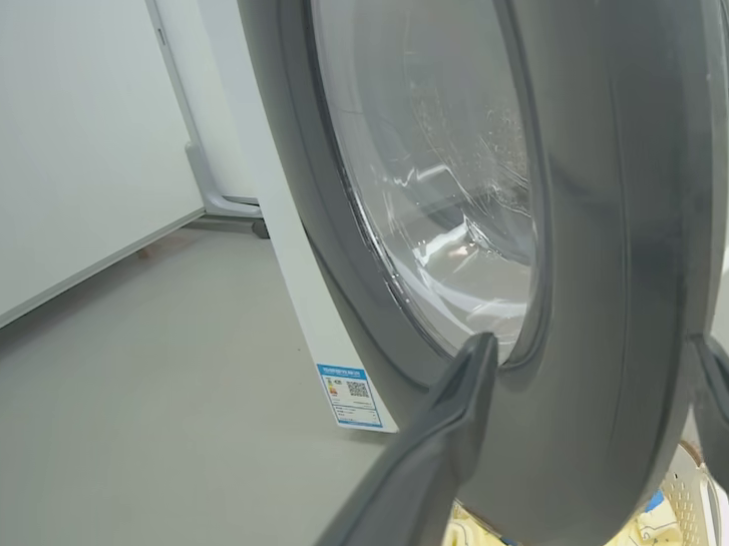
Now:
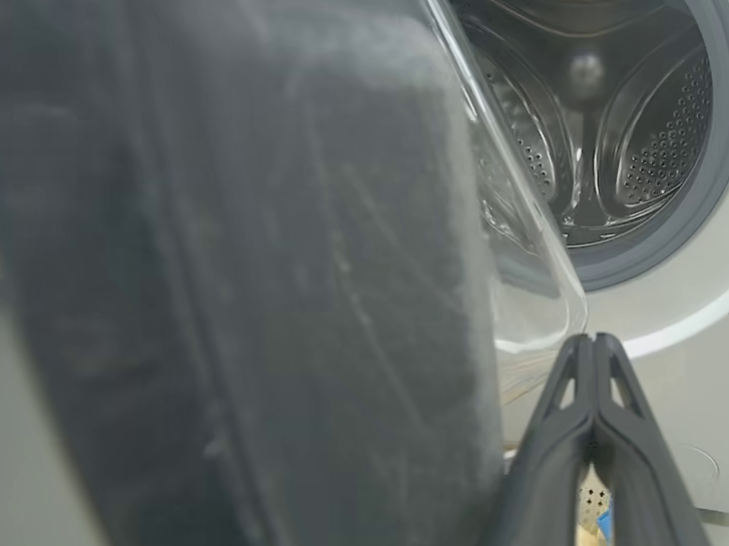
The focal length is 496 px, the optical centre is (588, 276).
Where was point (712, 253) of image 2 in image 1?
hidden
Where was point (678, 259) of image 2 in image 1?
hidden
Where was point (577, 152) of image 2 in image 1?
hidden
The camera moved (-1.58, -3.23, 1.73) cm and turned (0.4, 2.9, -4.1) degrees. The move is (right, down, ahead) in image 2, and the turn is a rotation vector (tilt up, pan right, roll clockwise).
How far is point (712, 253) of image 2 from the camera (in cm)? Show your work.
Match in image 1: hidden, so can't triangulate
Depth by eye ≈ 44.1 cm
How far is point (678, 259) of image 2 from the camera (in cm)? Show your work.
Match in image 1: hidden, so can't triangulate
Depth by eye ≈ 45.2 cm
